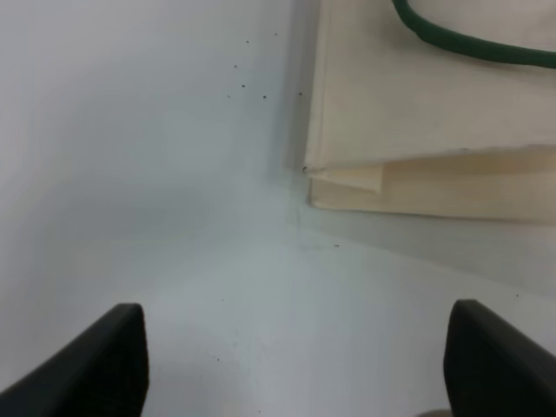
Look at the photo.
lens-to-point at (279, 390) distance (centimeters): 34.5
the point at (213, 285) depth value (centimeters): 38.2
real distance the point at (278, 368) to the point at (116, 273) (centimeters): 13.5
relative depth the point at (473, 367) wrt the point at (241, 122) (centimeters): -35.0
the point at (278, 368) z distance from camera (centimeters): 35.3
